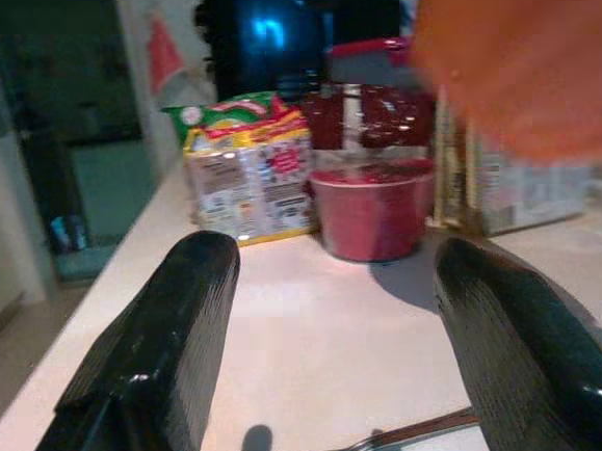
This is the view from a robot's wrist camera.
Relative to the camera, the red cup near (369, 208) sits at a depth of 38.7 centimeters.
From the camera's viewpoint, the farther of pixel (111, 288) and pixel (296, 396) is pixel (111, 288).
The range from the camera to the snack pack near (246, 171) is 46.0 centimeters.
